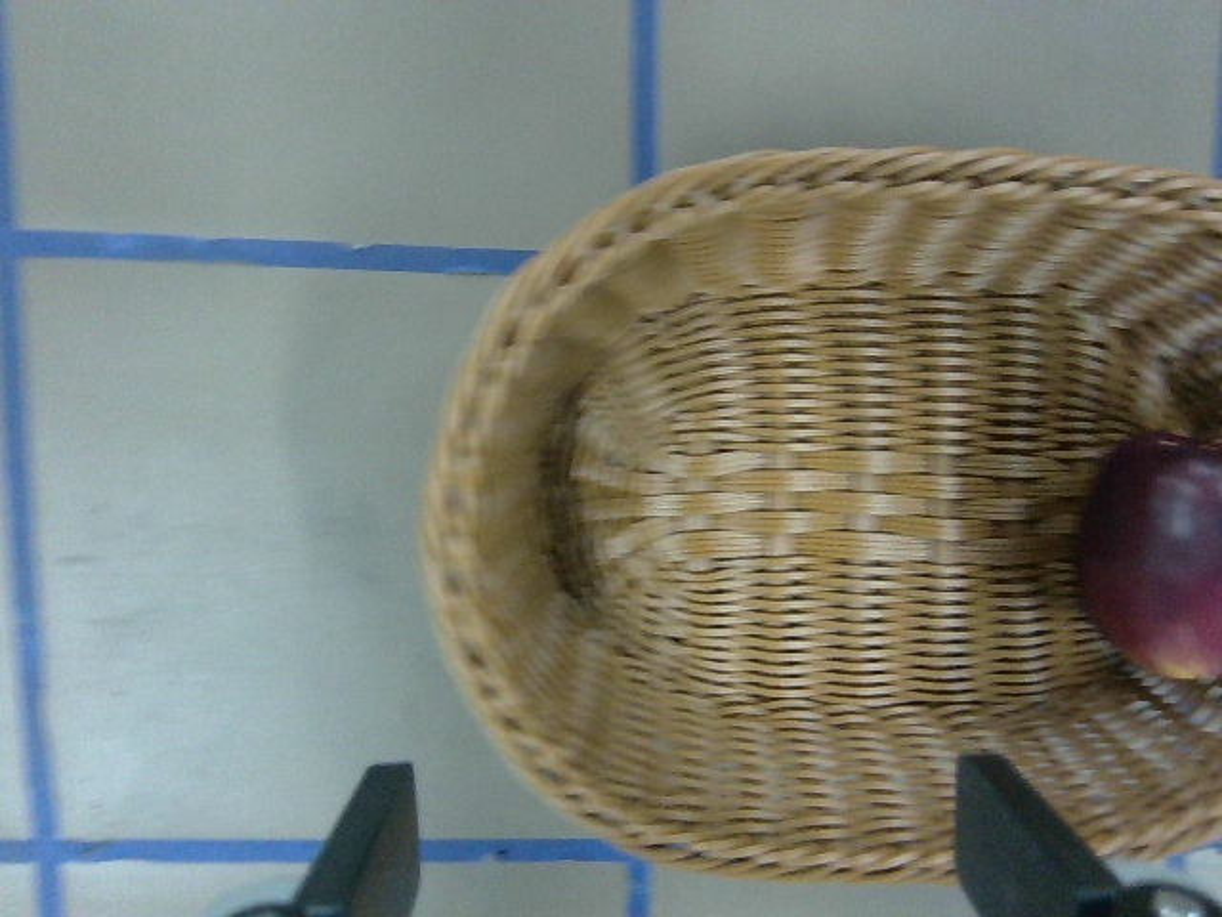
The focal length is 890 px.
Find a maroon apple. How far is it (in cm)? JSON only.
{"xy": [1152, 520], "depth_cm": 30.7}
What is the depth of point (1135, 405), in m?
0.357
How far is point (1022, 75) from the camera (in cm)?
34.4
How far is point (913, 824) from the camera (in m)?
0.319
